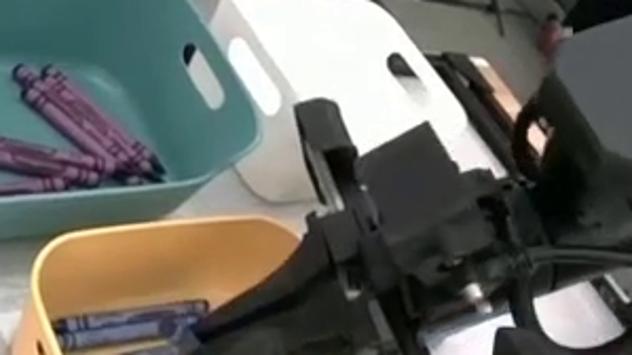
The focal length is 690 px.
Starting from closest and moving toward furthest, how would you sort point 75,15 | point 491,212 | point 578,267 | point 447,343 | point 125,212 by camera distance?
1. point 491,212
2. point 578,267
3. point 125,212
4. point 75,15
5. point 447,343

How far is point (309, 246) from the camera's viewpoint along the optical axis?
0.980 feet

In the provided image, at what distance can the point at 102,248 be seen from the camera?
0.978 ft

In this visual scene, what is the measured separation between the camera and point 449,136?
1.828 feet

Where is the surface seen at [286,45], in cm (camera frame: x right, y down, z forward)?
(-1.9, -8.6, 46.2)

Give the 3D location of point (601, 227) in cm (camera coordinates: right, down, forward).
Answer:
(11.5, 2.0, 27.2)

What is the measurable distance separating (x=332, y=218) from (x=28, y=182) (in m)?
0.17

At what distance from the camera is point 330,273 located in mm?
294

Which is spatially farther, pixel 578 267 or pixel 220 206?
pixel 220 206

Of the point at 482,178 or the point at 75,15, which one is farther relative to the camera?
the point at 75,15

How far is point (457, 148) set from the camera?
729mm

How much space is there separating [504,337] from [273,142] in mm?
354

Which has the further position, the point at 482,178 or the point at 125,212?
the point at 125,212

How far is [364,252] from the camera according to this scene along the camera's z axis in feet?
0.94

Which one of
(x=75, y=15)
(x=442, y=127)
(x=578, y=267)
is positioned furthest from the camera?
(x=442, y=127)

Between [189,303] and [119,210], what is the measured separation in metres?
0.06

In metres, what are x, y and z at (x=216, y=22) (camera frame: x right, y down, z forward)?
(-0.065, -0.101, 0.462)

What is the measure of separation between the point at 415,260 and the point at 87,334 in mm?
160

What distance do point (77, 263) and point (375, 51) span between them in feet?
1.15

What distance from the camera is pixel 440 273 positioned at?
0.26m

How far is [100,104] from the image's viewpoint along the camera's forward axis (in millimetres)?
429

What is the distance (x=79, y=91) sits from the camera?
420 millimetres

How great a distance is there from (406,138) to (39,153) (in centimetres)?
20.7
